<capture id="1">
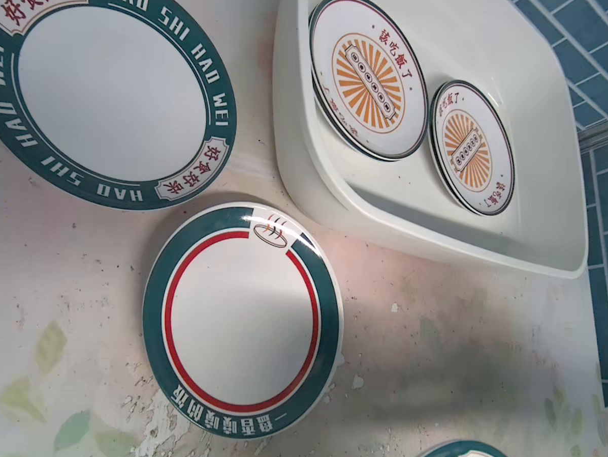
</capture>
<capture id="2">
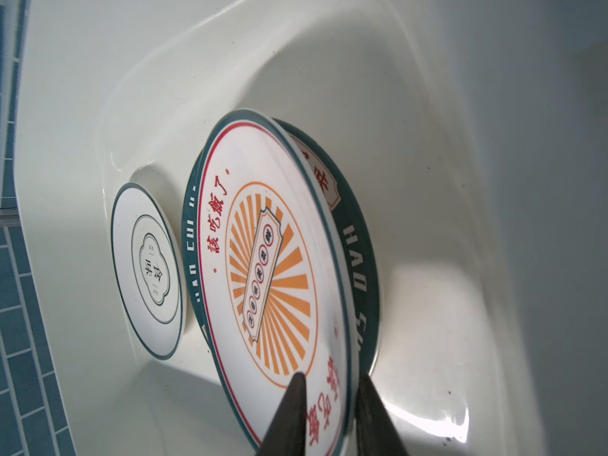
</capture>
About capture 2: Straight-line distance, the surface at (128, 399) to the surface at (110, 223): 9 inches.
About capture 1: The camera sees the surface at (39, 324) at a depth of 8 inches.
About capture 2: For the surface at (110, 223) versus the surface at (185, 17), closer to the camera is the surface at (185, 17).
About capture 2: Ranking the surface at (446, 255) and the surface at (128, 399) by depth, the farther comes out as the surface at (128, 399).
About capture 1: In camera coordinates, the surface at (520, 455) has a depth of 18 inches.
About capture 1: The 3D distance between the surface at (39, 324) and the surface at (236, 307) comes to 5 inches.
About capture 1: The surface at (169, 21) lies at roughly 12 inches from the camera.
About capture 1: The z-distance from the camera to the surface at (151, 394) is 9 inches.
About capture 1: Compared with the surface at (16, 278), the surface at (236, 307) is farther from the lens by 3 inches.
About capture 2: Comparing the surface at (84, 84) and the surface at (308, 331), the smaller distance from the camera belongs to the surface at (308, 331).
